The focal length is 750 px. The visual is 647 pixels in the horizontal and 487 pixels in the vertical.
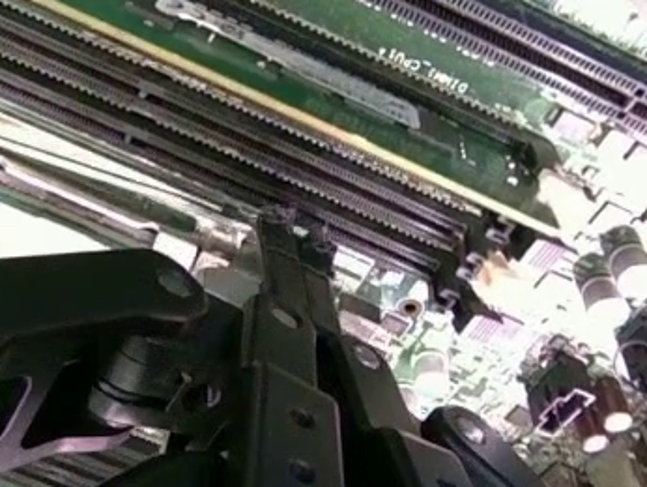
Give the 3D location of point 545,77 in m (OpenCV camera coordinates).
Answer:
(0.037, -0.027, 0.133)

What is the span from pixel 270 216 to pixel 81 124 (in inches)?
1.71

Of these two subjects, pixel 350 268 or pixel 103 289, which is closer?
pixel 103 289

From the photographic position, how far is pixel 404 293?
6.81 inches

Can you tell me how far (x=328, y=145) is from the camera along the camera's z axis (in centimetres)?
15.4

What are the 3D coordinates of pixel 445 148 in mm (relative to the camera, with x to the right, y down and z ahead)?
(20, -15, 129)

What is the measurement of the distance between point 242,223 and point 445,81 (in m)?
0.051

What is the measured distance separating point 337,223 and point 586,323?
0.062m

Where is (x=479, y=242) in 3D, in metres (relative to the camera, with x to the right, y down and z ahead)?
(0.030, 0.000, 0.151)

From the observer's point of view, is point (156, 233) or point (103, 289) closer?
point (103, 289)

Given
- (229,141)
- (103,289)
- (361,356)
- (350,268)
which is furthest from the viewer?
(350,268)

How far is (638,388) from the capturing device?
0.542 ft

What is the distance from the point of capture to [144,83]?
0.471ft

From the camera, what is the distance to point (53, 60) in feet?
0.467

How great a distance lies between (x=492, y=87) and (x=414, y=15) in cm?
2.5

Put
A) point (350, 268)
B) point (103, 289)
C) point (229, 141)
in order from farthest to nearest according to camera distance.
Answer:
point (350, 268) > point (229, 141) > point (103, 289)

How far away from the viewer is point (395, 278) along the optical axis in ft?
0.556

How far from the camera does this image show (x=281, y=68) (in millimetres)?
124

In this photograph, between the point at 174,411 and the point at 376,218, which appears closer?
the point at 174,411

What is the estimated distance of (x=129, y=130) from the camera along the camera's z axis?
14.9cm

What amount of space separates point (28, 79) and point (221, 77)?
0.179 feet

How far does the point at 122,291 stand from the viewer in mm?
100

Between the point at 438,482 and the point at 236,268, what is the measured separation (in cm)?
6.1
